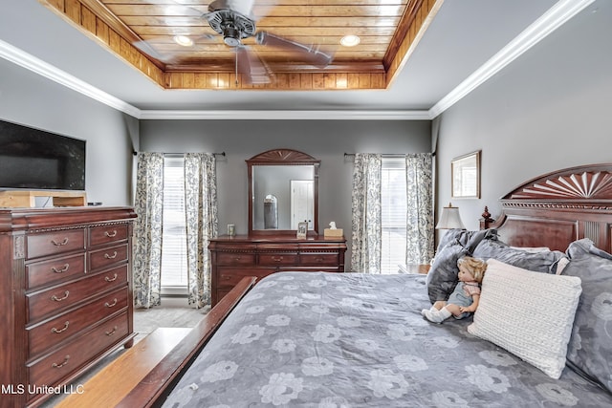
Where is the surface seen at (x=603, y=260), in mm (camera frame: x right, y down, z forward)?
(1228, 233, 1185)

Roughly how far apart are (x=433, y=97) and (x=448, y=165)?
2.78 ft

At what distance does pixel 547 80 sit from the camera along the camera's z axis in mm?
1952

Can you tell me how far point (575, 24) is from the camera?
5.66 ft

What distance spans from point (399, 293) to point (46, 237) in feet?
8.04

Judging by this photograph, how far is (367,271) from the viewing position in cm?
402

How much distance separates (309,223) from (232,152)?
149 cm

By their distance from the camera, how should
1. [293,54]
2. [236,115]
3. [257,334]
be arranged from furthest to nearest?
[236,115] > [293,54] > [257,334]

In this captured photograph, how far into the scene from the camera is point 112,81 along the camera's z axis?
3033 millimetres

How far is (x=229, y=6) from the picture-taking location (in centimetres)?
174

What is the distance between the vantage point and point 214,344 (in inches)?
49.1

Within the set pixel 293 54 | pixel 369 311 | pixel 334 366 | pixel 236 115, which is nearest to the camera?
pixel 334 366

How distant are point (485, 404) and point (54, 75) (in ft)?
13.0

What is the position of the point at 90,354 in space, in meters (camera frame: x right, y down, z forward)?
(-1.77, 1.24, 2.35)

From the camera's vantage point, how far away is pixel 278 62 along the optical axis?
304cm

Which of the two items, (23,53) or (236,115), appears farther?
(236,115)

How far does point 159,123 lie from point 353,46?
290 cm

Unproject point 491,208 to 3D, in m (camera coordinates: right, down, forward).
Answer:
(1.69, 0.04, 2.62)

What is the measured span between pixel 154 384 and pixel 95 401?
1176mm

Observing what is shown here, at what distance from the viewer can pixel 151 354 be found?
2.26m

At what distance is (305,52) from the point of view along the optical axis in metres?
2.18

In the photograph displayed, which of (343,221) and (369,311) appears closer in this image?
(369,311)
